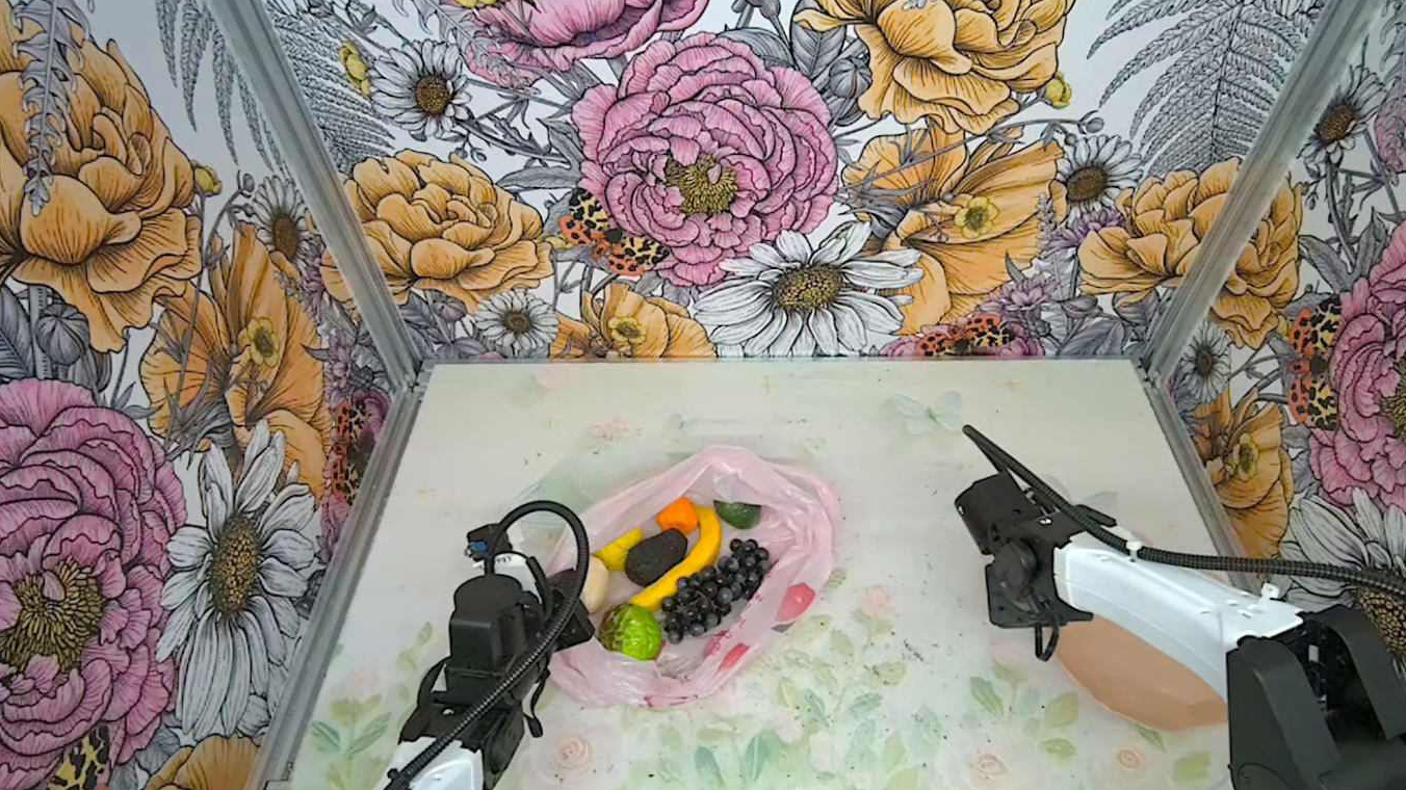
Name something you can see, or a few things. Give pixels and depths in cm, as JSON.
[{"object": "dark green fake fruit", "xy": [744, 516], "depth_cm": 101.1}, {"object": "dark fake grape bunch", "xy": [698, 603], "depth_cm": 93.0}, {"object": "yellow fake banana", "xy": [711, 529], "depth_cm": 101.2}, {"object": "dark brown fake fruit", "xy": [652, 556], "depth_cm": 96.5}, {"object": "yellow fake lemon", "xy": [614, 555], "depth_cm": 96.4}]
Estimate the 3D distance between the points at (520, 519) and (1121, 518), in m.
0.785
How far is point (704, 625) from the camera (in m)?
0.921
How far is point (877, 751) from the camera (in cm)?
86.4
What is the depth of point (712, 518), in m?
1.030
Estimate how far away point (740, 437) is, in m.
1.147
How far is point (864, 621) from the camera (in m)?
0.962
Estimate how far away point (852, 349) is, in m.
1.270
